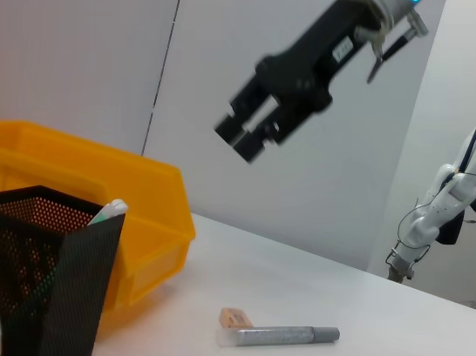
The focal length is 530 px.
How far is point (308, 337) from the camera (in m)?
0.496
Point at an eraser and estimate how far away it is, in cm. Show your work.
Position in the image: (236, 318)
Endpoints: (219, 318), (248, 318)
Apparent size = 248 − 219 = 29 px
Actual size ≈ 2.7 cm
Distance = focal length × actual size ÷ apparent size = 530 × 2.7 ÷ 29 = 49.3 cm
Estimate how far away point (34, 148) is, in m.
0.552
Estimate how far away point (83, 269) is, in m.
0.335
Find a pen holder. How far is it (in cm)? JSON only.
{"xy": [52, 269], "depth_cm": 30.8}
